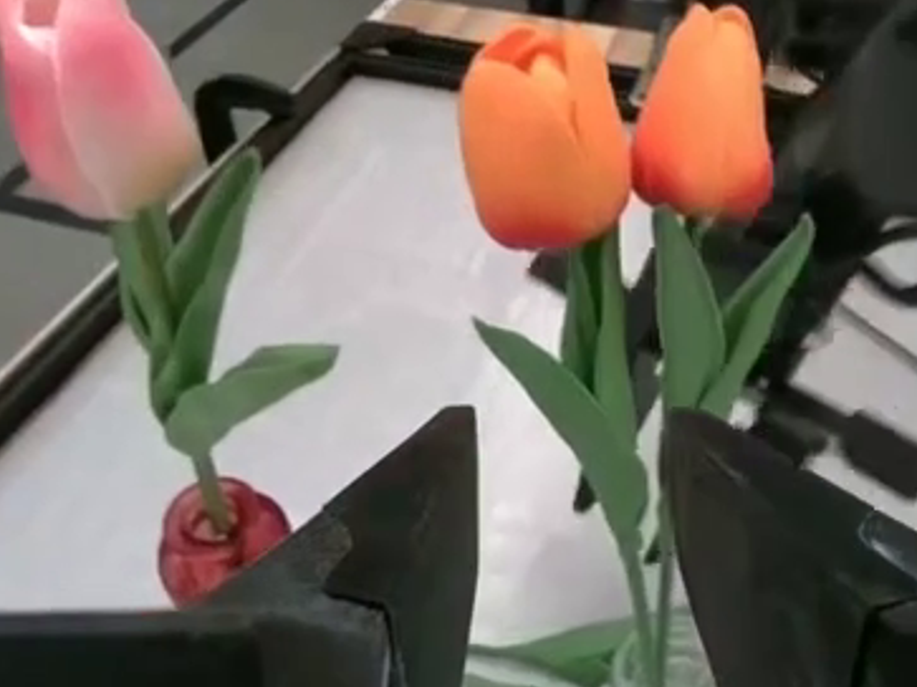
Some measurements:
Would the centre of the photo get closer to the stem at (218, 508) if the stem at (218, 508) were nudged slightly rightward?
yes
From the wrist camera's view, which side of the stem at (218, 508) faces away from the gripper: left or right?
left
